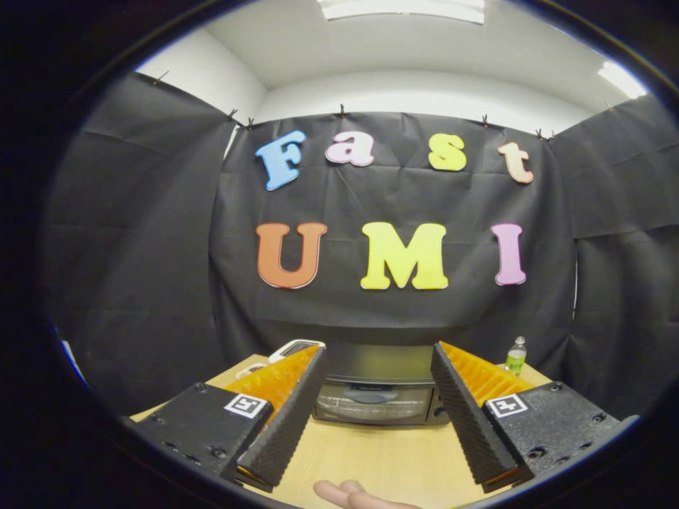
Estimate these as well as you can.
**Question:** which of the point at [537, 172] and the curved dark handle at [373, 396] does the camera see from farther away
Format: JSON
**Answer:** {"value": "point at [537, 172]"}

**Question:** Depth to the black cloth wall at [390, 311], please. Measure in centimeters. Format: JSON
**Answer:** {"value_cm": 83.0}

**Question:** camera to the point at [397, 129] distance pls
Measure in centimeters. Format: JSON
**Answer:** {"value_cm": 105.2}

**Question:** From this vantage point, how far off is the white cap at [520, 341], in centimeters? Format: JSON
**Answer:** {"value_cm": 46.8}

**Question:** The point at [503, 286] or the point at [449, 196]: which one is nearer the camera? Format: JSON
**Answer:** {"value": "point at [503, 286]"}

